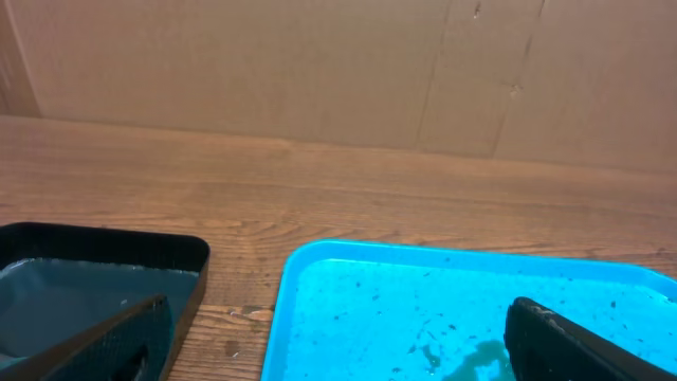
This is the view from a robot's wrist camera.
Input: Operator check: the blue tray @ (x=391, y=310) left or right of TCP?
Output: right
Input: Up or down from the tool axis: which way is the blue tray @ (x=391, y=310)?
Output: down
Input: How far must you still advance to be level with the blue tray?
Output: 6.1 in
